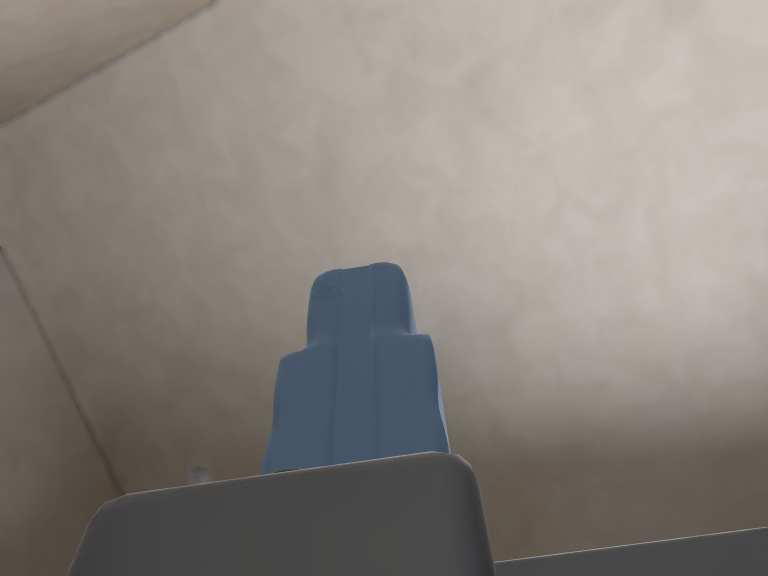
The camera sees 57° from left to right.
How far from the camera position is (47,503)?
19.136 feet

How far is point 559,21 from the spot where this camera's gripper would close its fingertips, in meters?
4.390

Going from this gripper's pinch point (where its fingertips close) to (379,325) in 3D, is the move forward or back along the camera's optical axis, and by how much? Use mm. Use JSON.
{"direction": "back", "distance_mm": 29}

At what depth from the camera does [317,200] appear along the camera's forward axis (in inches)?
196.05

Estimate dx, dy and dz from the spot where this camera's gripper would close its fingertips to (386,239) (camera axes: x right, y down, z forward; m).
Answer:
(0.021, -0.345, 4.731)

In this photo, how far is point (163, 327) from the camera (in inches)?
227.43

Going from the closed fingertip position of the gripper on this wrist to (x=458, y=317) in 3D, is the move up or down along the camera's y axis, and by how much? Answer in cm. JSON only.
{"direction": "down", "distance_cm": 19.8}

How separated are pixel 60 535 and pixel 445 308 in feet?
12.448

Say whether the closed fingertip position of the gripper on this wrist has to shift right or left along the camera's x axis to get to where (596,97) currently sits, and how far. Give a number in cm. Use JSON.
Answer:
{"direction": "right", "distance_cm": 126.7}

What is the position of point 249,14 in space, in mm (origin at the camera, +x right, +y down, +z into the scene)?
(-910, -1850, 4750)

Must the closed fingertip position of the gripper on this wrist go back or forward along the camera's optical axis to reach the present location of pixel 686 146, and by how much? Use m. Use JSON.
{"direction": "forward", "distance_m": 3.932}

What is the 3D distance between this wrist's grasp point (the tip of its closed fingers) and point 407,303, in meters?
0.023

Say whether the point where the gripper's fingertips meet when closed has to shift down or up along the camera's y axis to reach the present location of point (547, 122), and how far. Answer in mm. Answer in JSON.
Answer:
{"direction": "up", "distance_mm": 1023}

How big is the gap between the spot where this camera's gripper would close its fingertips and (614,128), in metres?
4.369

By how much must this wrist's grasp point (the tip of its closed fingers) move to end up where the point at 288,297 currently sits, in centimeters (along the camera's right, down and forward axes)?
(-71.6, 6.5, 513.4)

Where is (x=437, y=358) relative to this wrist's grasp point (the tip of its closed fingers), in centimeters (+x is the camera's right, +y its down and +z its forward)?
(38.6, 49.7, 486.4)

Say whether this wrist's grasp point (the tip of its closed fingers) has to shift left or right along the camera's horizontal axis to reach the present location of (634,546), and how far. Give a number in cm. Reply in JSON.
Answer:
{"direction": "right", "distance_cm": 2.9}

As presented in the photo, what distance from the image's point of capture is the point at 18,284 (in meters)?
6.172

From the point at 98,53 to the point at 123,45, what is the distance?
7.11 inches

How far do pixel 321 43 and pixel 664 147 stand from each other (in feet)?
7.439
